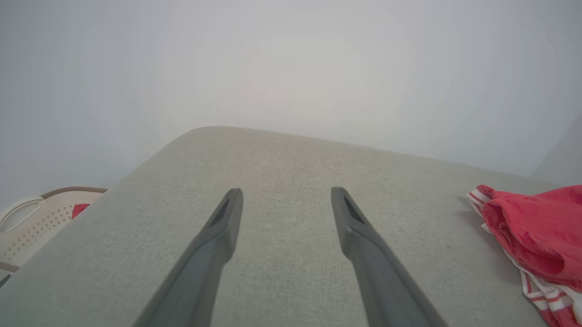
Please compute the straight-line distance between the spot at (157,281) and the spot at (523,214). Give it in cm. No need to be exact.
About 43 cm.
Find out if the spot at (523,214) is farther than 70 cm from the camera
No.
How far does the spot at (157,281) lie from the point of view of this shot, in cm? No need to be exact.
About 19 cm.
